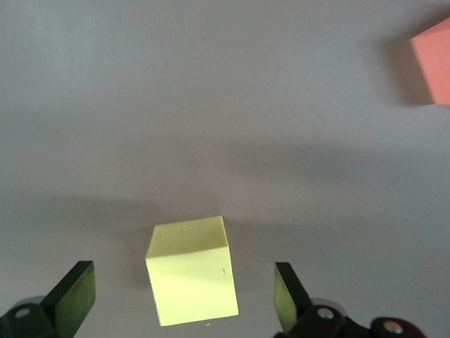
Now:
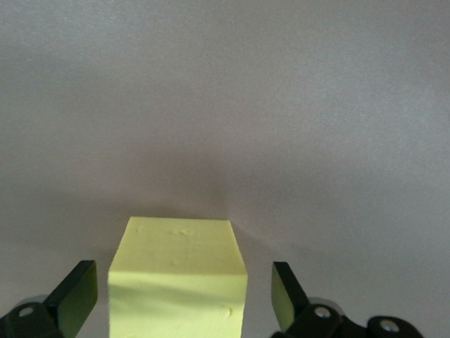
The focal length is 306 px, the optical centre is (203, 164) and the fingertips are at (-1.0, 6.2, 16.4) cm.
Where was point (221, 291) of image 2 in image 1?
[215, 259]
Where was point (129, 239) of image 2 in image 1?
[156, 239]
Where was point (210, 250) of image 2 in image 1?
[208, 236]
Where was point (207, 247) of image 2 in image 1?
[206, 235]
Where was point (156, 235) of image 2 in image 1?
[173, 234]
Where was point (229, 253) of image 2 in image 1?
[219, 236]
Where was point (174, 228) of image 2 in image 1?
[184, 227]
